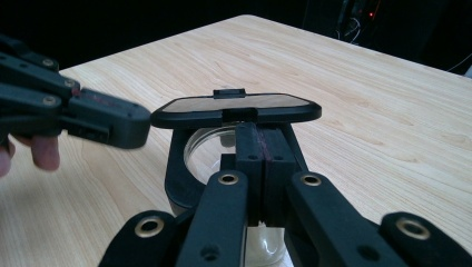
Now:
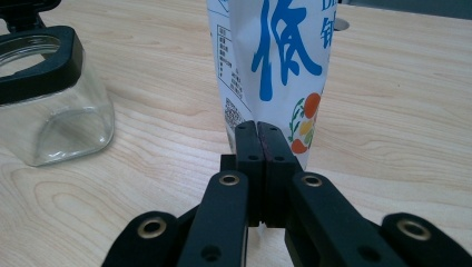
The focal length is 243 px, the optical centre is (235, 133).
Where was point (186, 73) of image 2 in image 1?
[356, 165]
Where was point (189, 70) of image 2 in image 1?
[359, 161]
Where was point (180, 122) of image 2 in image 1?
hidden
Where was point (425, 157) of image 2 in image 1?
out of view
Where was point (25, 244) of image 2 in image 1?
out of view
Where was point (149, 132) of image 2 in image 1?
hidden
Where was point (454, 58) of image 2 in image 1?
out of view
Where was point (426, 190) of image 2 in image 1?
out of view
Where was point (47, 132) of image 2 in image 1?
hidden
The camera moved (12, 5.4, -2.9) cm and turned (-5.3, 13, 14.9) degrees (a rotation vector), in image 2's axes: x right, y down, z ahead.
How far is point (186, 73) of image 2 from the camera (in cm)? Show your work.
In image 1: (356, 165)
Lens distortion: small
Without the rotation = (356, 165) rotated by (5.3, -13, -14.9) degrees = (294, 118)
Parallax in x = 294 − 186 = 108 px
Pixels from centre = 294 − 235 = 59 px
Depth = (focal length × move right − pixels from centre × move ahead) / parallax = (243 × 12 − 59 × (-2.9)) / 108 = (2916 − (-171.1)) / 108 = 3087.1 / 108 = 28.6 cm
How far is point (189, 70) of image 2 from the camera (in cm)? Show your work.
In image 1: (359, 161)
Lens distortion: small
Without the rotation = (359, 161) rotated by (5.3, -13, -14.9) degrees = (296, 114)
Parallax in x = 296 − 189 = 107 px
Pixels from centre = 296 − 235 = 61 px
Depth = (focal length × move right − pixels from centre × move ahead) / parallax = (243 × 12 − 61 × (-2.9)) / 107 = (2916 − (-176.9)) / 107 = 3092.9 / 107 = 28.9 cm
